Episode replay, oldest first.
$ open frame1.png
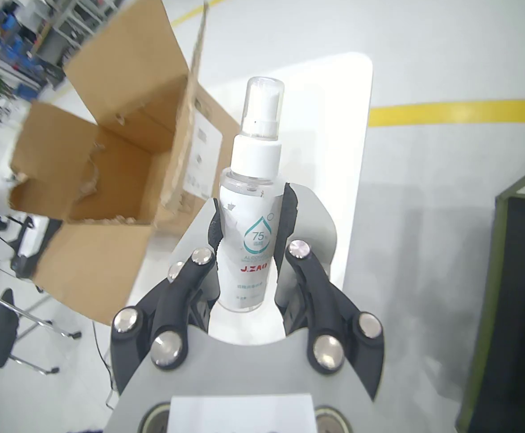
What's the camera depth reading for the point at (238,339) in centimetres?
The camera is 35.2 centimetres from the point at (238,339).
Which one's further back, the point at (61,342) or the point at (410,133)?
That's the point at (61,342).
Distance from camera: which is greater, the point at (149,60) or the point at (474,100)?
The point at (474,100) lies farther out.
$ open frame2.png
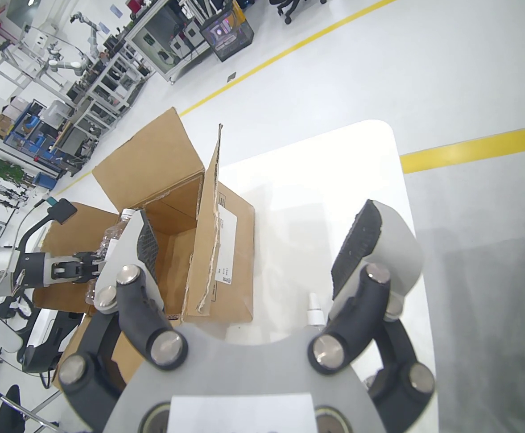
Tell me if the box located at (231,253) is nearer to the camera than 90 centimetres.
yes
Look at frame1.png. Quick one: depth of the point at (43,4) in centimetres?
Its depth is about 294.4 centimetres.
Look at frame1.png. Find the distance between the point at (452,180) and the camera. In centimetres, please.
Roughly 75.3 centimetres.
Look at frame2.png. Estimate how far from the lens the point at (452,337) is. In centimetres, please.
Its depth is about 66.6 centimetres.
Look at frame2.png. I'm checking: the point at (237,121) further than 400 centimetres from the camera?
no
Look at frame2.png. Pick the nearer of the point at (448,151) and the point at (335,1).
I'd say the point at (448,151).
